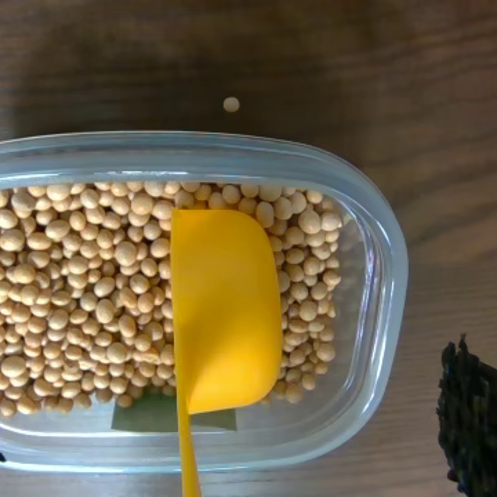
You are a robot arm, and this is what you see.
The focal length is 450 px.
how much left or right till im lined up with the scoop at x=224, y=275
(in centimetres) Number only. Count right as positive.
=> 0.7
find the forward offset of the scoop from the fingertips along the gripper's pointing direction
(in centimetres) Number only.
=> 4.3
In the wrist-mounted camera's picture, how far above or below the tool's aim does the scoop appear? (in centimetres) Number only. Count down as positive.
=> -0.9
